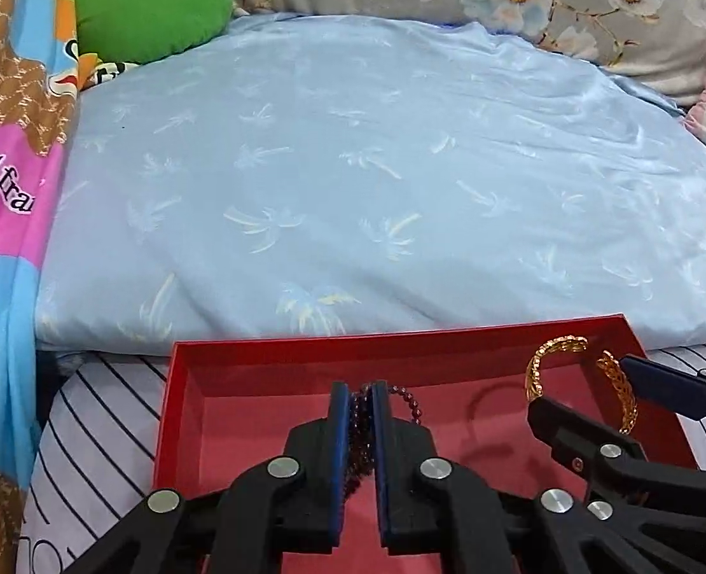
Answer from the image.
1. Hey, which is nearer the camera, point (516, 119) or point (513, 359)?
point (513, 359)
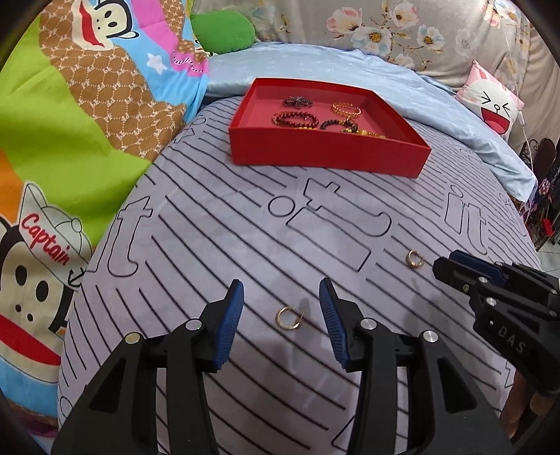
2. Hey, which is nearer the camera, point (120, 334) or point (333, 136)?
point (120, 334)
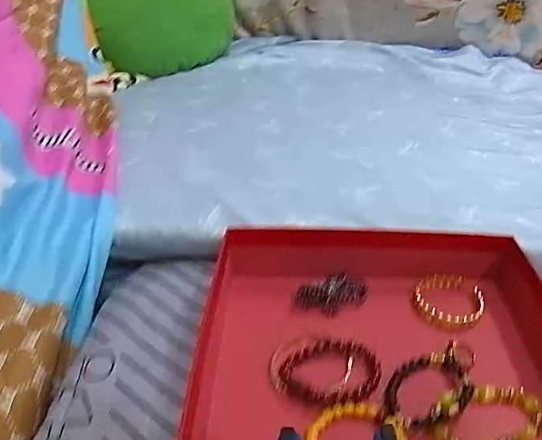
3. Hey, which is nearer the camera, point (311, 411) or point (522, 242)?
point (311, 411)
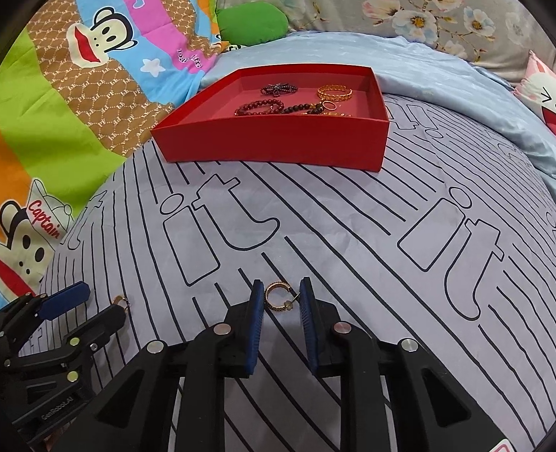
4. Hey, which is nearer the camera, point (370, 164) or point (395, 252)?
point (395, 252)
